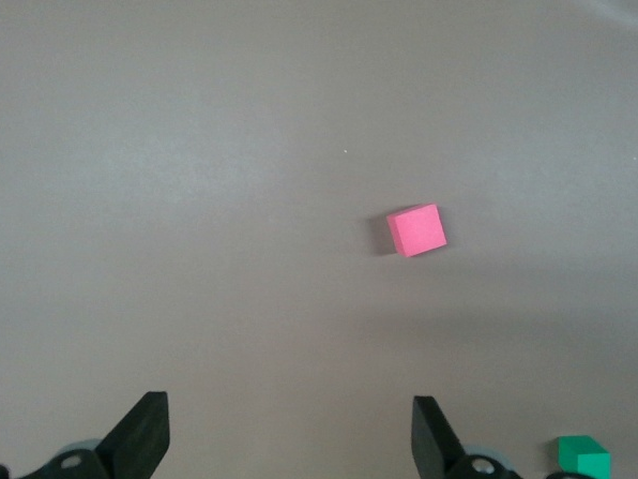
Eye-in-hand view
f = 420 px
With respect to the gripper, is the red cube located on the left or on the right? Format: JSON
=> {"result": "right"}
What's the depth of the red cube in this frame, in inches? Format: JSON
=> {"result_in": 22.5}
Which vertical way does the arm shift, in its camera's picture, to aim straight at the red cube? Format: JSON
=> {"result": "up"}
